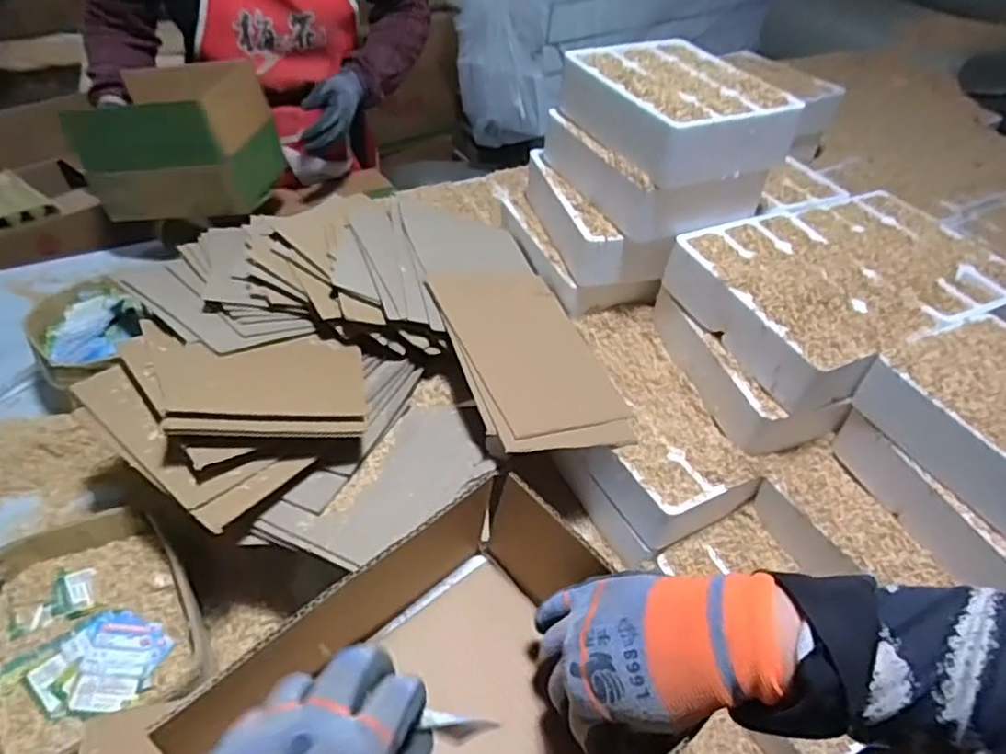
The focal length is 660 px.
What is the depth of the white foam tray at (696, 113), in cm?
78.6
